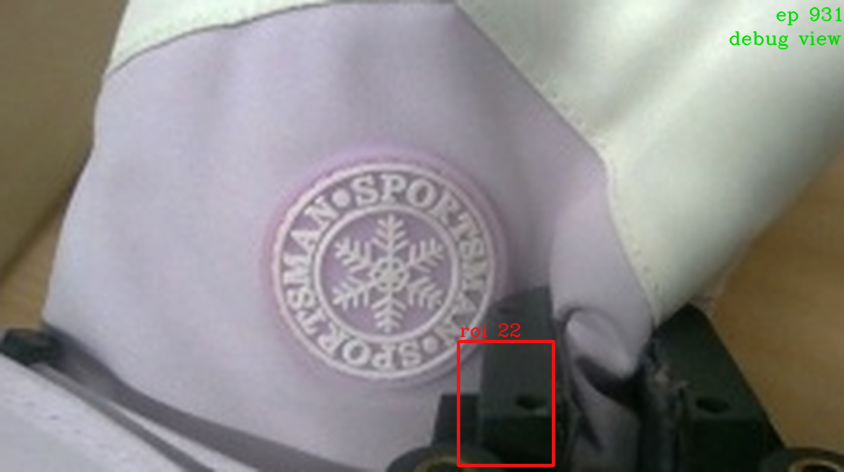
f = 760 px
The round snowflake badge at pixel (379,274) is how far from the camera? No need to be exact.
Approx. 93 millimetres
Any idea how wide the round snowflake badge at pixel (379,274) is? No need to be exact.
Approx. 28 millimetres
